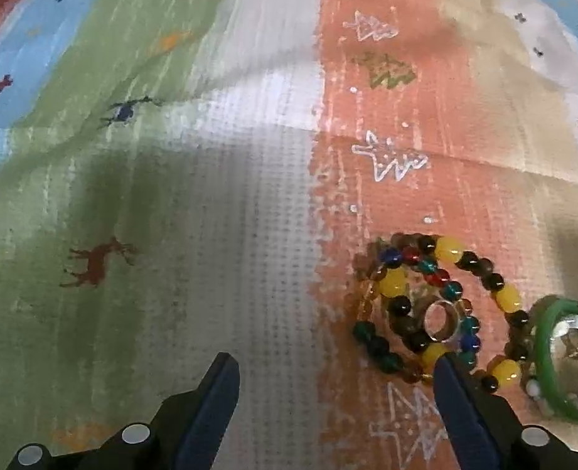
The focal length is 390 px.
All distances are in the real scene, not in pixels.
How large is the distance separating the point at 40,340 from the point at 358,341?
0.142m

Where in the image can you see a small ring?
[440, 321]

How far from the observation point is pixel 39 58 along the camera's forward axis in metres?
0.221

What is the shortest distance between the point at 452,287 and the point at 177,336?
126 millimetres

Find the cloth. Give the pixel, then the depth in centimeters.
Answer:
(142,165), 18.1 centimeters

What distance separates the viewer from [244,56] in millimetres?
224

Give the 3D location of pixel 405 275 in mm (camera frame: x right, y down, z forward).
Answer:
(54, 18, 174)

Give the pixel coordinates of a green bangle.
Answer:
(574, 359)

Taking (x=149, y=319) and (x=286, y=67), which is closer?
(x=149, y=319)

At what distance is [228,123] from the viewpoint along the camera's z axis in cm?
19.6

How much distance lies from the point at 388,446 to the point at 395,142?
158 millimetres

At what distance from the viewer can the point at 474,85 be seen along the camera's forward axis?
0.797 ft

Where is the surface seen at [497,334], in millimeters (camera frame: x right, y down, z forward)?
(101, 48, 164)

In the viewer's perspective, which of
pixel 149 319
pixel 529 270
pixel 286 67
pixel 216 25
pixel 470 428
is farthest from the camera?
pixel 216 25

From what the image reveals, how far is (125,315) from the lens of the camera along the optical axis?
0.151 meters

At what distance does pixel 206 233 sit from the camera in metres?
0.173

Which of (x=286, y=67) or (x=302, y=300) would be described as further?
(x=286, y=67)

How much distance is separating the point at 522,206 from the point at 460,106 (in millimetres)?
80

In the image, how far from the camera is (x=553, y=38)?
0.316m

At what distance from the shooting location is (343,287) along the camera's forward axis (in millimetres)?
168
